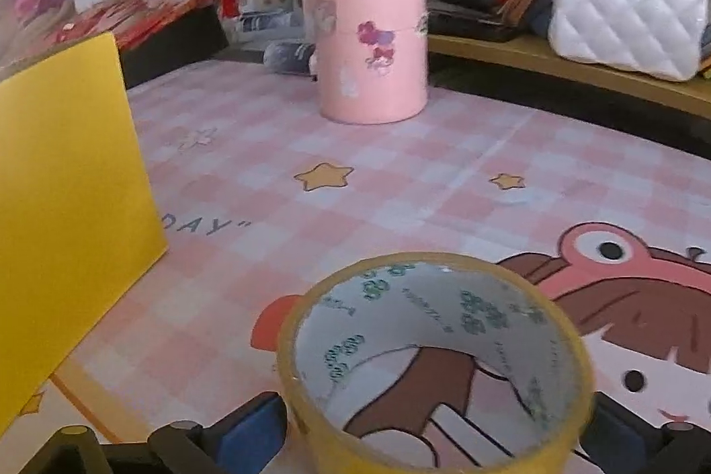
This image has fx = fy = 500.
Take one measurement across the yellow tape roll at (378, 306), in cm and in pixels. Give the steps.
Physical size ≈ 7.3 cm
Opposite edges: (286, 399), (592, 388)
Size in pixels = √((592 - 286)² + (399 - 388)²) = 306 px
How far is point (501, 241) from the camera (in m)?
0.248
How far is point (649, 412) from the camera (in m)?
0.167
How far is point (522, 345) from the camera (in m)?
0.158
